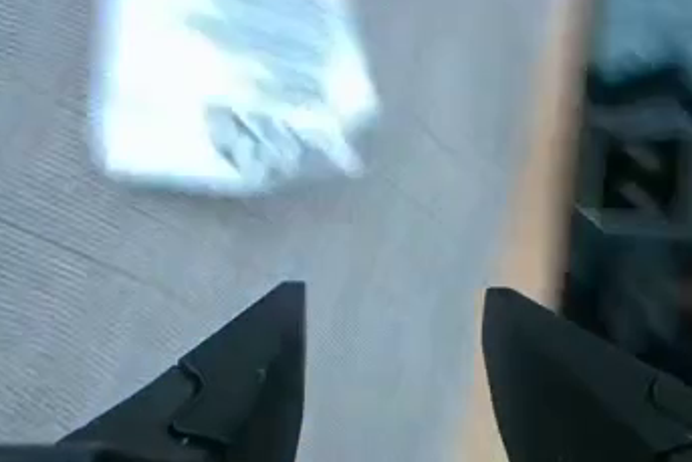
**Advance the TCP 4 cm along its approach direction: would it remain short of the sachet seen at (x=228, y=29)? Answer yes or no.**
Yes

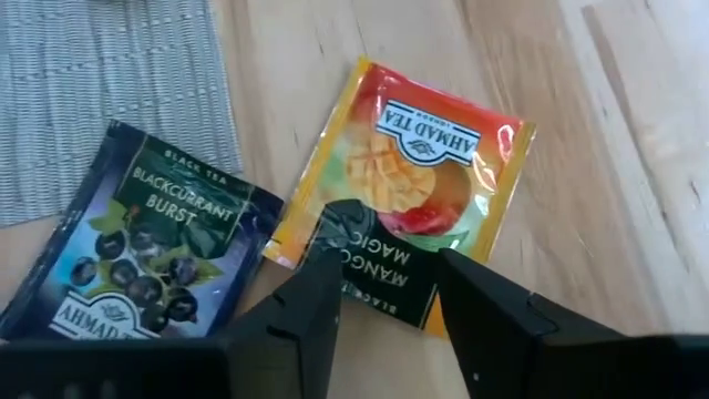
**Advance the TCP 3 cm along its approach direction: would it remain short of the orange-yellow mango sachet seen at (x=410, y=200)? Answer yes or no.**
No

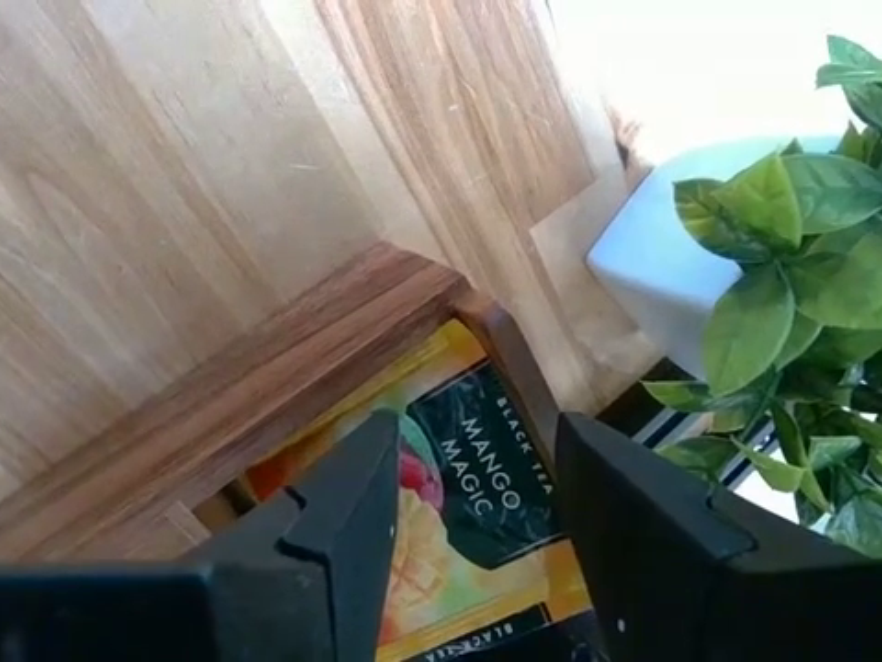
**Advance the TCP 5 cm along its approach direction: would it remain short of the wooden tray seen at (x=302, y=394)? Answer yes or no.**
No

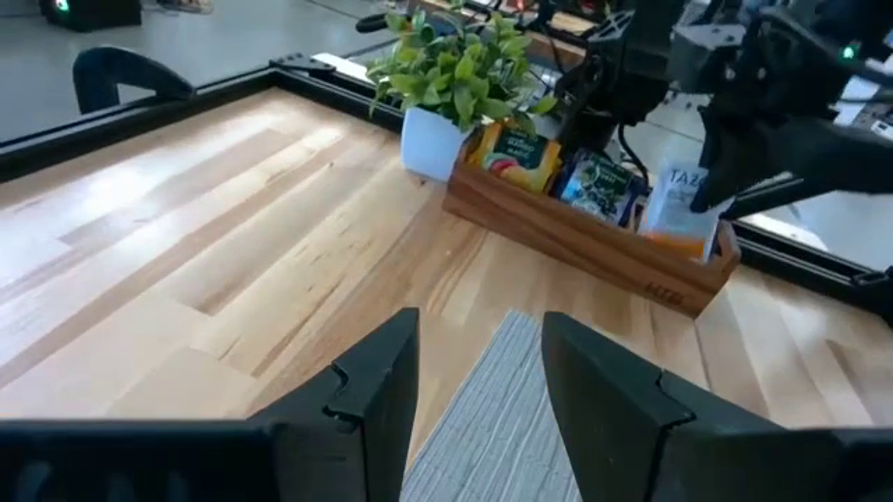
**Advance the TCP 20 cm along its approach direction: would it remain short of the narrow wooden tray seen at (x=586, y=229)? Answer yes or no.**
Yes

